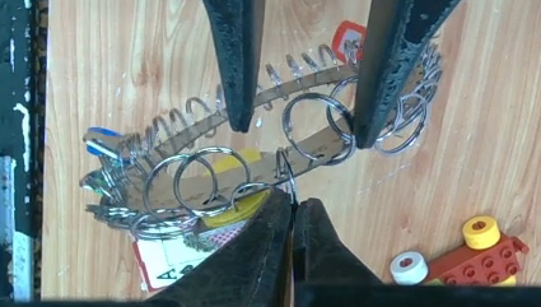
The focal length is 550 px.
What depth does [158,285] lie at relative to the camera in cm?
38.6

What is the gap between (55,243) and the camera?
1.284ft

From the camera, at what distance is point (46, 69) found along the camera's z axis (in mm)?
357

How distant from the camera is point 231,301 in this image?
7.9 cm

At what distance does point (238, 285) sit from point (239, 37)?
0.052 m

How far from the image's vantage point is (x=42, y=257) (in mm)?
394

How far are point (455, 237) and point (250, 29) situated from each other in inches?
14.37

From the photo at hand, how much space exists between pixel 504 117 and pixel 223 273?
14.37 inches

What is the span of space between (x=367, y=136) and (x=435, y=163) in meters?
0.291

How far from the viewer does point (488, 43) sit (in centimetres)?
38.2

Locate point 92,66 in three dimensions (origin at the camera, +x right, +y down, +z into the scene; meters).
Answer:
(-0.112, -0.055, 0.356)

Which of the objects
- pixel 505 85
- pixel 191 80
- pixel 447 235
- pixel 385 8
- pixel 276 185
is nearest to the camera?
pixel 385 8

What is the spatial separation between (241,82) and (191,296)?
5.5cm

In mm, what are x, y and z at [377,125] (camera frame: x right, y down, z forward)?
(26, -7, 131)

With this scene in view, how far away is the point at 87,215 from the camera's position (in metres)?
0.387

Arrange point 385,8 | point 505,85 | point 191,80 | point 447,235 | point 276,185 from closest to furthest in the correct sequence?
point 385,8 < point 276,185 < point 191,80 < point 505,85 < point 447,235

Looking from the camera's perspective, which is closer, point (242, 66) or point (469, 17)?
point (242, 66)

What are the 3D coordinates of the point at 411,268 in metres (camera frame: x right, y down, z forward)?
(0.107, 0.086, 0.405)

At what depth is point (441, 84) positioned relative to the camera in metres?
0.388

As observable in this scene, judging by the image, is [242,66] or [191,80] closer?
[242,66]

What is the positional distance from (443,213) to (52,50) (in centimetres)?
30.2

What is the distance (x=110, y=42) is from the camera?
0.353m

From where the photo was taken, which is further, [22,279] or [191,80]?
[22,279]
